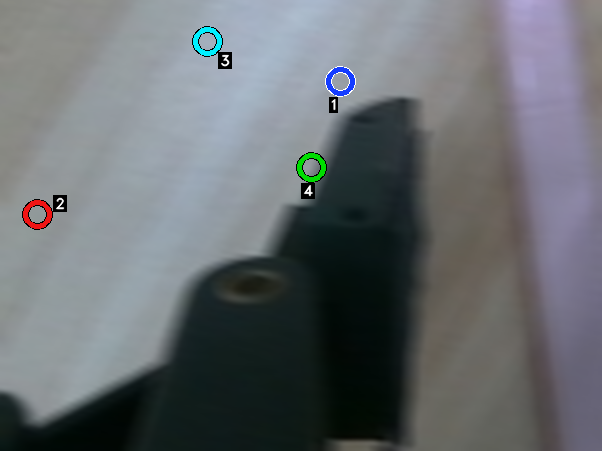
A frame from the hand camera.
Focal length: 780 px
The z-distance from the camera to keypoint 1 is 13 centimeters.
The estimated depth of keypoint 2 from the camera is 14 centimeters.
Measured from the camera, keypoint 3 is 13 centimeters away.
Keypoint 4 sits 13 centimeters from the camera.
